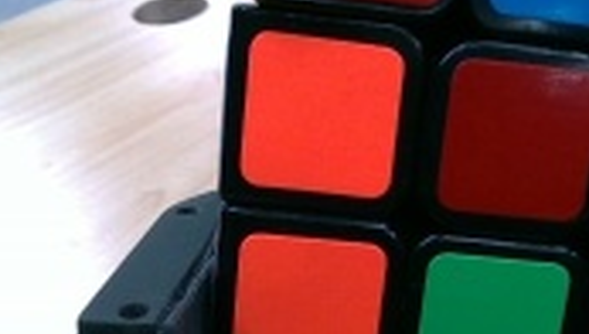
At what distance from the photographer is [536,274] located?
7.7 centimetres

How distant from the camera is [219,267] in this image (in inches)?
3.25

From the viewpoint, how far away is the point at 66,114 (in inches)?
16.03

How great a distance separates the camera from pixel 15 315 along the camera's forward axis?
0.28 metres

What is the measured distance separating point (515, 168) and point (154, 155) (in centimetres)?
30.0

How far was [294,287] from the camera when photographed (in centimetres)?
8.1

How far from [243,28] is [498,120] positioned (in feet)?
0.09

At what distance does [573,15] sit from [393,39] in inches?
0.73

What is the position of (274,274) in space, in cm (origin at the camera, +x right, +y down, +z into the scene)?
(-0.2, 1.2, 8.1)

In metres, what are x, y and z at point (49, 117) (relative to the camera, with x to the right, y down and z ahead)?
(-0.125, -0.024, 0.405)

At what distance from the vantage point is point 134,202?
13.05 inches

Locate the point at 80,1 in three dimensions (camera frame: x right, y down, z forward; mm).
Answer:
(-143, -111, 537)

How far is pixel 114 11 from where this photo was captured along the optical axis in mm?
515

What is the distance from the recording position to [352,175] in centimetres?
7.9

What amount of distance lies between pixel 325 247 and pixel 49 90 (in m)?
0.38

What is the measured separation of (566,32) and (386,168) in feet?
0.08

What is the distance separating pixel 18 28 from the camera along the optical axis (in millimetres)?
511
